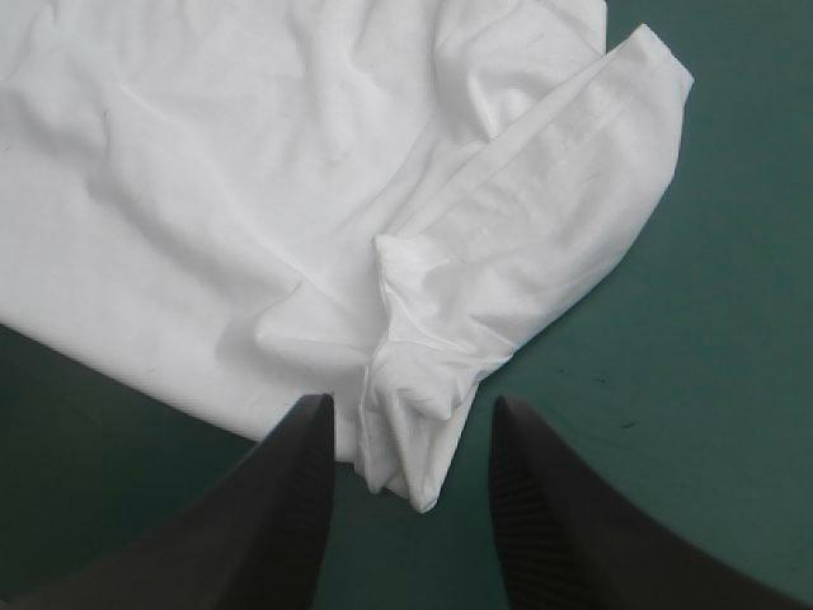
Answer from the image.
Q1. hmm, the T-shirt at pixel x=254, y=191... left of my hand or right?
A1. Left

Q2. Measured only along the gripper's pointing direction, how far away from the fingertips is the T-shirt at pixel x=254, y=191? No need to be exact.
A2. About 0.25 metres

